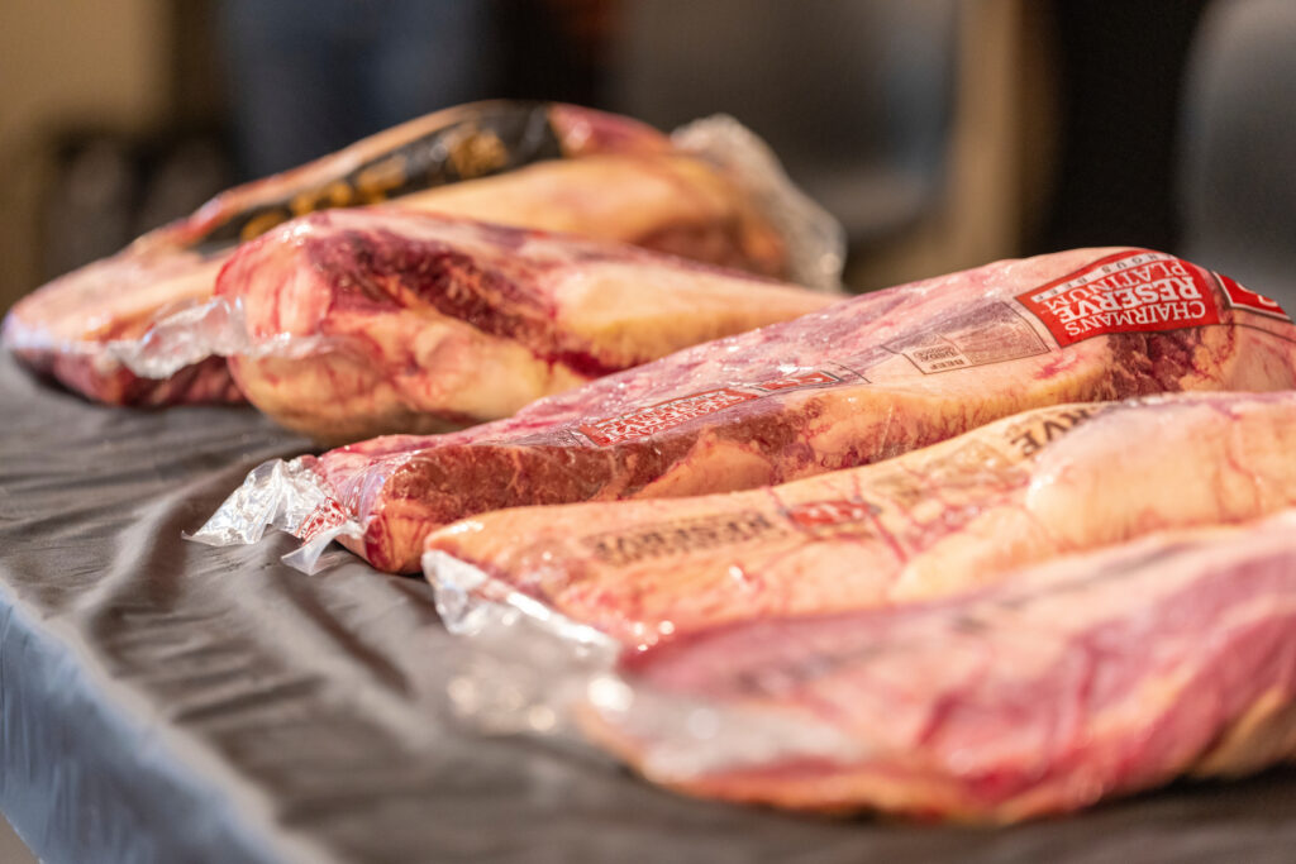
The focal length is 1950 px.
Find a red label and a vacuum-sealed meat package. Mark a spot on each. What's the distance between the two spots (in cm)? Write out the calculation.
Red label: pixel (1124, 299), depth: about 93.5 cm
Vacuum-sealed meat package: pixel (460, 318), depth: about 110.0 cm
Difference in the image plane: about 33.4 cm
Depth difference = 110.0 - 93.5 = 16.5 cm
Total distance = sqrt(difference in the image plane^2 + depth difference^2) = sqrt(33.4^2 + 16.5^2) = 37.3 cm
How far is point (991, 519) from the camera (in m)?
0.784
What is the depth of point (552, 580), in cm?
77.2
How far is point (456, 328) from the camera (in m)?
1.094
